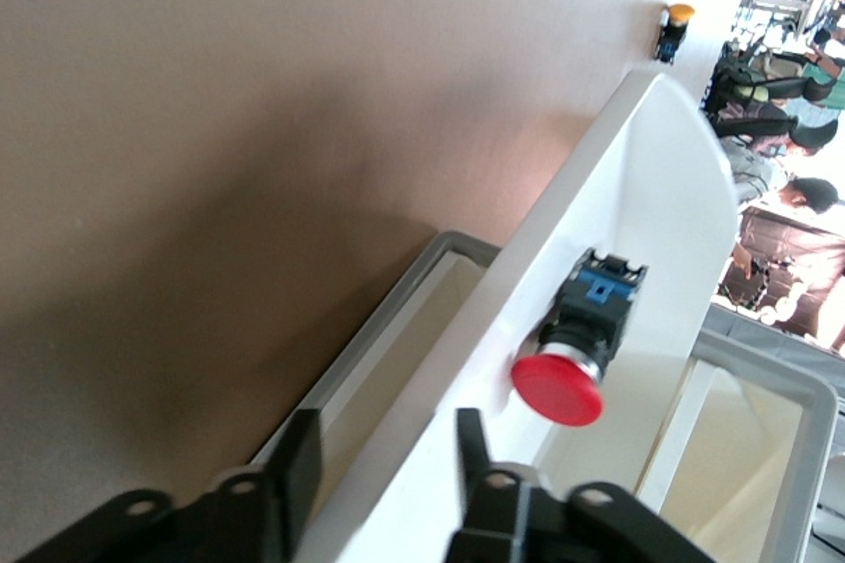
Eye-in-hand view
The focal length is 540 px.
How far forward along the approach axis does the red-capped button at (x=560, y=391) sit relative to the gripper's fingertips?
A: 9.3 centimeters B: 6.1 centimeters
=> B
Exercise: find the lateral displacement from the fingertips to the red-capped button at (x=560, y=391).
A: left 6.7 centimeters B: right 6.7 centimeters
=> B
